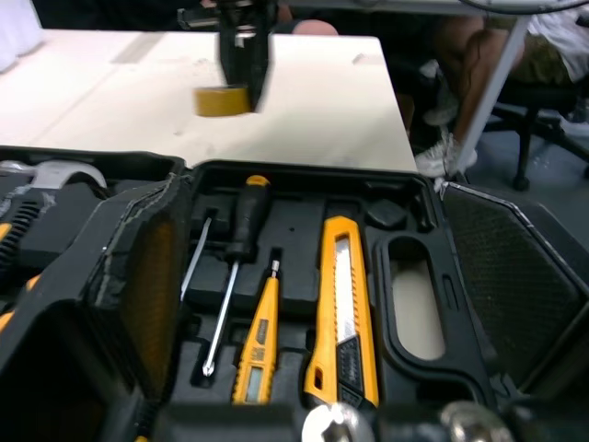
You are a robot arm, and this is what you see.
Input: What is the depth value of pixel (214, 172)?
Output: 293 mm
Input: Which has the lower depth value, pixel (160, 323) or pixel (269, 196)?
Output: pixel (160, 323)
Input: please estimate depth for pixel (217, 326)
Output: 206 mm
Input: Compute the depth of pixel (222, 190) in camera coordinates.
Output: 299 mm
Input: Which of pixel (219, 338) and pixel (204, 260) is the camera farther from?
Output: pixel (204, 260)
